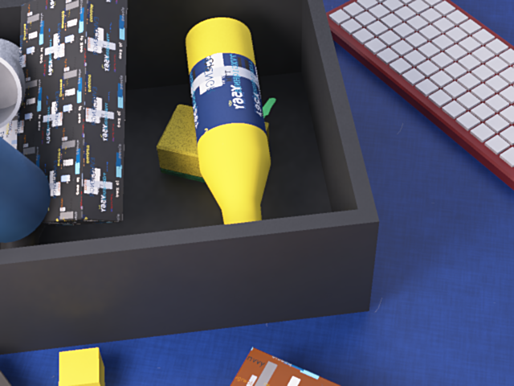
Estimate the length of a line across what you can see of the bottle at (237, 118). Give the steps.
Actual size ≈ 5.8 cm
Opposite edges: (195, 124), (263, 116)
Size in the image = √((263 − 195)² + (124 − 116)²) = 68 px
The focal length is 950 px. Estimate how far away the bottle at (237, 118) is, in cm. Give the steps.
Depth = focal length × actual size / size in the image = 950 × 5.8 / 68 = 81.0 cm
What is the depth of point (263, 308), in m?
0.762
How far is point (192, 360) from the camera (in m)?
0.760
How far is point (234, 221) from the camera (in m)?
0.760
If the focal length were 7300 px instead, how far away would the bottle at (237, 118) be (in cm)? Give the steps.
Depth = focal length × actual size / size in the image = 7300 × 5.8 / 68 = 622.6 cm
